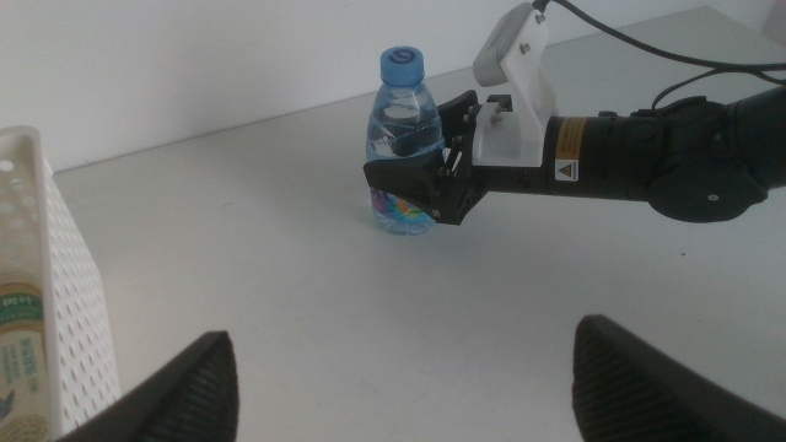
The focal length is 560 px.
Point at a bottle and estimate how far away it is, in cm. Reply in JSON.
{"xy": [405, 123], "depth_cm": 41.7}
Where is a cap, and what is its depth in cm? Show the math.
Pixel: (402, 57)
Edge pixels: (381, 66), (423, 66)
Size in the image = 423 - 381 = 42 px
Actual size ≈ 3.0 cm
Distance = focal length · actual size / size in the image = 560 · 3.0 / 42 = 40.0 cm
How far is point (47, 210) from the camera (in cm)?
33.4
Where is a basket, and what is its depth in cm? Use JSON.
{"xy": [44, 252], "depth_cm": 31.1}
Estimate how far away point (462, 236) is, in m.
0.50
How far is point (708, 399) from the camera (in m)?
0.08
